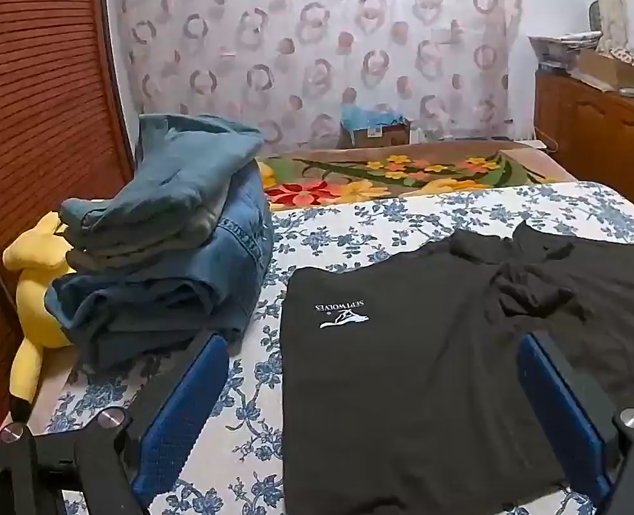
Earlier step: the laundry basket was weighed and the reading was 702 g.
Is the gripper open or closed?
The gripper is open, with its two jaws spread wide apart.

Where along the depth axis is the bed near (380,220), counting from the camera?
474 mm.

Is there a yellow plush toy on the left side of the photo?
Yes, there is.

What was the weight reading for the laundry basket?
702 g

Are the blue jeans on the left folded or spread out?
Folded and stacked.

